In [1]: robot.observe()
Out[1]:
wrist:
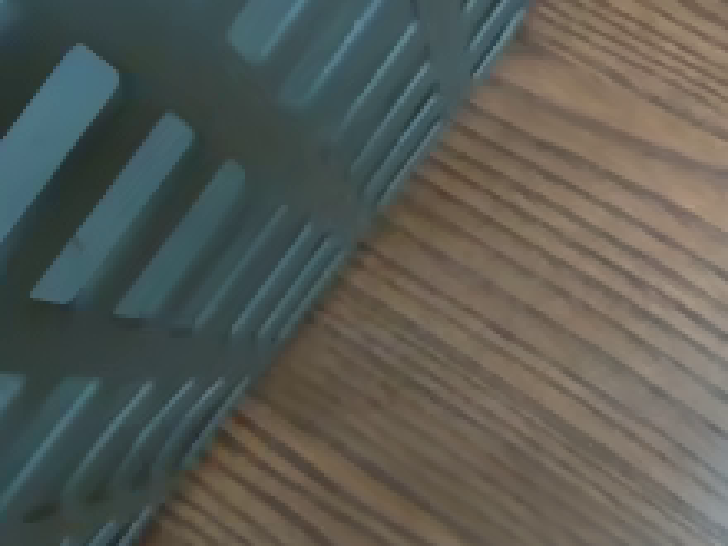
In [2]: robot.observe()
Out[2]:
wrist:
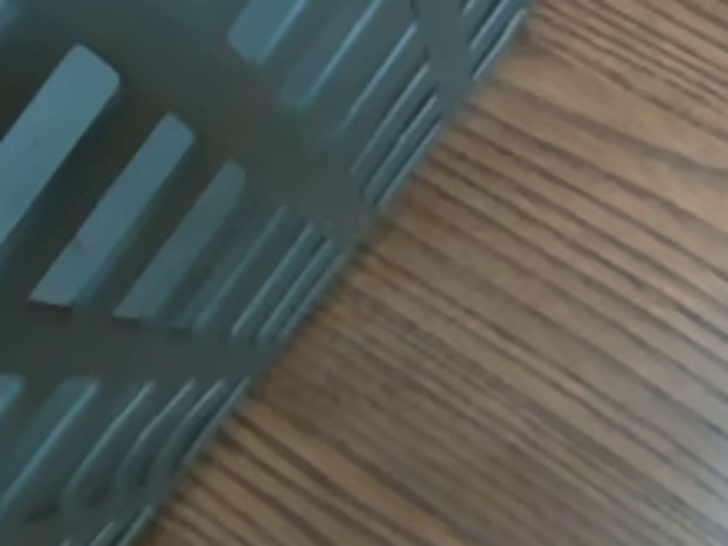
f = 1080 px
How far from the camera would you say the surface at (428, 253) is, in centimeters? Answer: 29.3
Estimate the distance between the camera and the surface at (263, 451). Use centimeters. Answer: 29.4
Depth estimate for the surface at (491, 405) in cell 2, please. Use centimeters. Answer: 28.2
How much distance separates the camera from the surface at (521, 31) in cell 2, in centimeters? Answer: 29.8
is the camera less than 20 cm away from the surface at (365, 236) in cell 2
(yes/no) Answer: No.
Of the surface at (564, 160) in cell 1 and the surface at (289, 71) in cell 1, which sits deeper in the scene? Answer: surface at (564, 160) in cell 1
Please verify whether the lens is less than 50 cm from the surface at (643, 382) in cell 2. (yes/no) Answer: Yes.
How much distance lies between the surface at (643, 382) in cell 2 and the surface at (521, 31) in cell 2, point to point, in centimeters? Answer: 10.1
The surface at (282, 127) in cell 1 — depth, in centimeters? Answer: 18.6
